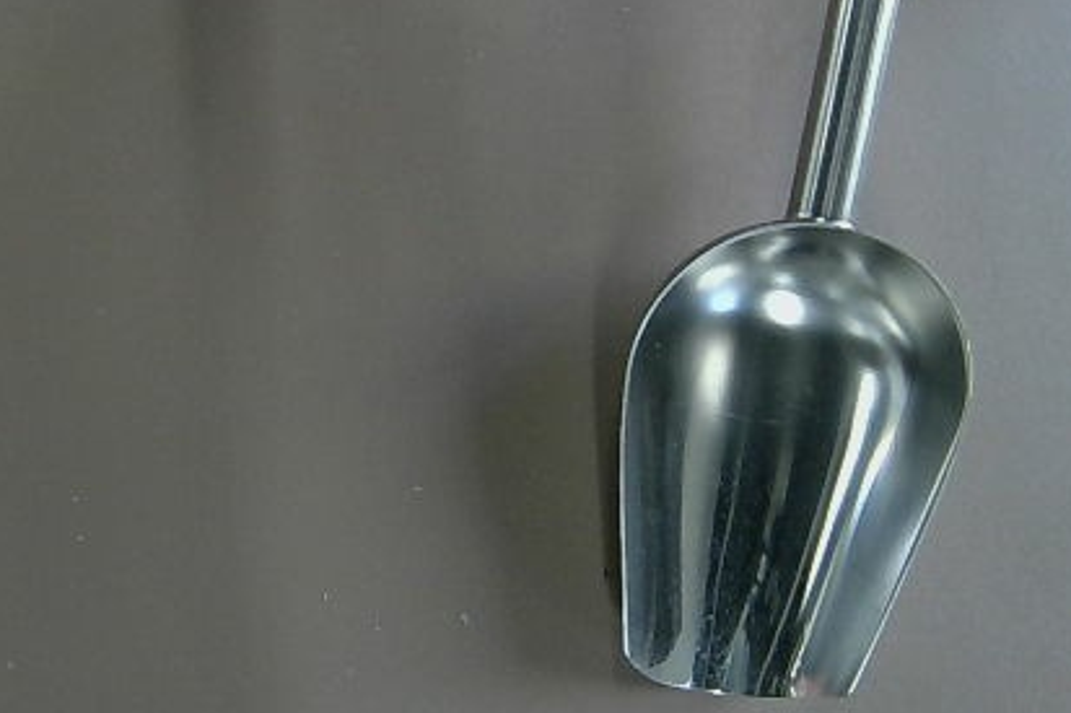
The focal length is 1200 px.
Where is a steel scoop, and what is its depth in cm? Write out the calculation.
Pixel: (789, 478)
Edge pixels: (689, 261), (961, 329)
Span in the image = sqrt((961 - 689)^2 + (329 - 261)^2) = 280 px
True span ≈ 7.8 cm
Depth = focal length * true span / span in the image = 1200 * 7.8 / 280 = 33.4 cm
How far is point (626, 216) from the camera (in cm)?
37.3
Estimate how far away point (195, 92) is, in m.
0.37
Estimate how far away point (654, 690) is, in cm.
36.9
